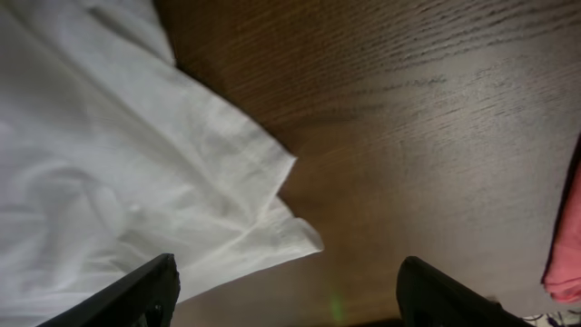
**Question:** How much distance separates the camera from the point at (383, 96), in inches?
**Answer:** Estimated at 6.5in.

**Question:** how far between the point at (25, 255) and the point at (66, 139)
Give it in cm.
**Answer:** It comes to 16.7cm.

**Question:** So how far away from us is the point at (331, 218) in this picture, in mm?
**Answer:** It's roughly 236mm from the lens.

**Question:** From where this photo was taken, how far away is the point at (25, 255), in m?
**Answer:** I'd say 0.271m.

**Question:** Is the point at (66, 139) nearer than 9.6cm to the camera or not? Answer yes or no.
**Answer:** No

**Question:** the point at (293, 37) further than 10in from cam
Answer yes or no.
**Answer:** No

